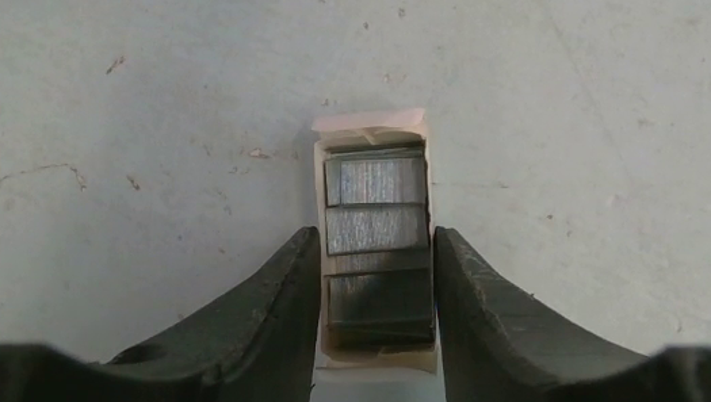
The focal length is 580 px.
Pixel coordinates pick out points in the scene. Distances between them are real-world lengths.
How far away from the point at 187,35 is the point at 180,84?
1.5 centimetres

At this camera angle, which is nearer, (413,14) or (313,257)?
(313,257)

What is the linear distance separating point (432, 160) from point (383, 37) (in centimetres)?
3.8

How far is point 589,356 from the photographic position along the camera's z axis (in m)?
0.07

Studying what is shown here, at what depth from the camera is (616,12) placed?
5.83 inches

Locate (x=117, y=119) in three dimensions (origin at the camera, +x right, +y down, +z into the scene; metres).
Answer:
(-0.072, -0.025, 0.178)

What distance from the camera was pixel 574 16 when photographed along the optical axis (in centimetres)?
15.0

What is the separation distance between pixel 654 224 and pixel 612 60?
0.04 m

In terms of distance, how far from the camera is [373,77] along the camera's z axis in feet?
0.53

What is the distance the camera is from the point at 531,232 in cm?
14.9

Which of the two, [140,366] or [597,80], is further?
[597,80]

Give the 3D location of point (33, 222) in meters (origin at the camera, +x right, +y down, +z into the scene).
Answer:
(-0.098, 0.006, 0.181)

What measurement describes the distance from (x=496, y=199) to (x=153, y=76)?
0.11 m

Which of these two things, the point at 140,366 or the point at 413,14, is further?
the point at 413,14

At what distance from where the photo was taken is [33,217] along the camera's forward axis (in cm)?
18.1

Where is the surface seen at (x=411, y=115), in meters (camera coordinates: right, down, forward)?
(0.015, -0.023, 0.154)

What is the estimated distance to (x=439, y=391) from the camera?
0.496 feet

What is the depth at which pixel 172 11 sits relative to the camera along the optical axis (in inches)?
6.96

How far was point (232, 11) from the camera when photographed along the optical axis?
0.17 metres

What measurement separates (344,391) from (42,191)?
0.11m

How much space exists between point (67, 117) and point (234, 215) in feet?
0.21

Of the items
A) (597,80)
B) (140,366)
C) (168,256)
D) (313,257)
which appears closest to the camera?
(140,366)

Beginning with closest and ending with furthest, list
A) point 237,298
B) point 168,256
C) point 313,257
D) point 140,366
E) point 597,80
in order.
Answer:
point 140,366 < point 237,298 < point 313,257 < point 597,80 < point 168,256
